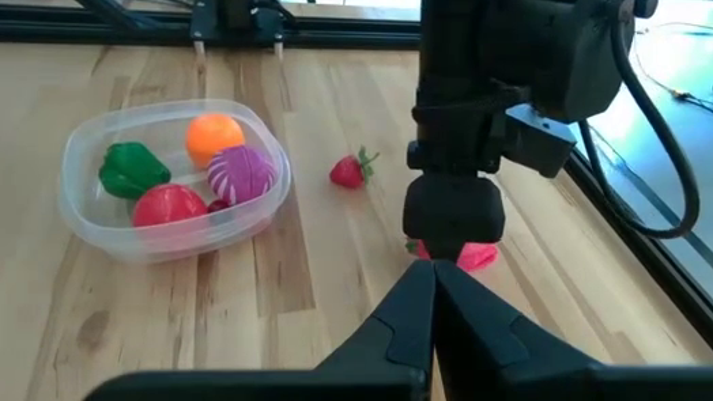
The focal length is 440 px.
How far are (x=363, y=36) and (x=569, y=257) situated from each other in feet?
1.580

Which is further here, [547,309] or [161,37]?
[161,37]

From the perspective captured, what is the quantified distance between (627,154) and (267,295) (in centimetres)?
261.1

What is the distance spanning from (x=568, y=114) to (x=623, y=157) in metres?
2.531

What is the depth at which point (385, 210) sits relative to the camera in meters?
0.444

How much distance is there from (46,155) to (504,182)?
472 millimetres

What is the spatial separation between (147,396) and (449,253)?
30.8 cm

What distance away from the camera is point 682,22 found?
3849 millimetres

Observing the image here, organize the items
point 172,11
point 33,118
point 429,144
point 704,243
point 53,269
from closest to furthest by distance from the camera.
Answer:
1. point 429,144
2. point 53,269
3. point 33,118
4. point 172,11
5. point 704,243

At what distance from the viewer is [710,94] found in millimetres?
2960

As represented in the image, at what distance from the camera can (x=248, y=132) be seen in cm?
44.1

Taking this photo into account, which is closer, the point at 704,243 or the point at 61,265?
the point at 61,265

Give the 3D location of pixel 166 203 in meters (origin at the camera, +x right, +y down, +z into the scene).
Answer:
(-0.144, 0.002, 0.352)

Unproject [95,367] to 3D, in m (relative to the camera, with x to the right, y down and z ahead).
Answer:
(-0.170, 0.110, 0.304)

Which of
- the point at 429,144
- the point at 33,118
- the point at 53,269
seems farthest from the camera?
the point at 33,118

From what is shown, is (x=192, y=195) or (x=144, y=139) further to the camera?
(x=144, y=139)

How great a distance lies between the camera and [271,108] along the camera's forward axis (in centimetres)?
56.3

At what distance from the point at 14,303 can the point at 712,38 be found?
5.202 m

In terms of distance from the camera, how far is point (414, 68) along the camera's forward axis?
68.9 cm

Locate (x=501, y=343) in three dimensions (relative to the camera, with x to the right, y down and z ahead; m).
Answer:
(0.021, 0.021, 0.063)

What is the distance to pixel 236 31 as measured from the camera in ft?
2.136

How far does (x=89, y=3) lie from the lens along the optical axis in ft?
1.952

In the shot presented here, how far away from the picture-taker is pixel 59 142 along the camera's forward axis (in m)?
0.471
